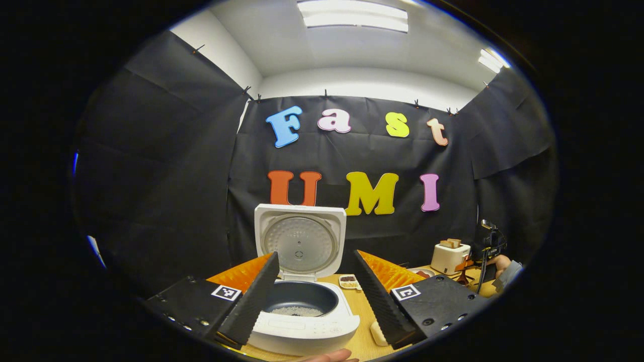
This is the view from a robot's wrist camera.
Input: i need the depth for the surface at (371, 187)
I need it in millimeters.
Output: Close to 918mm.
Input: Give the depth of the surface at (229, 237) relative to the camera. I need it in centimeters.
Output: About 84.5cm from the camera.
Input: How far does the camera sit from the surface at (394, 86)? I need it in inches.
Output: 48.1in, roughly.
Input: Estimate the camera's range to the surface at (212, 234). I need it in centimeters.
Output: Close to 72.8cm.
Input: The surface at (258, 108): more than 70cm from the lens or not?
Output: yes
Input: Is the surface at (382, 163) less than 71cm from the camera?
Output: no
